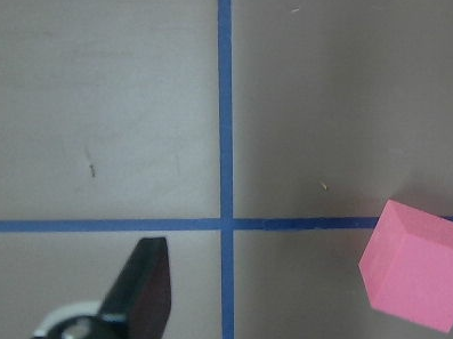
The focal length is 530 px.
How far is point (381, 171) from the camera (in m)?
0.413
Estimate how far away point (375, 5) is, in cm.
38.5
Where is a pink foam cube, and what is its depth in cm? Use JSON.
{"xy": [421, 264], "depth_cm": 36.1}
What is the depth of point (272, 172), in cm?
41.1
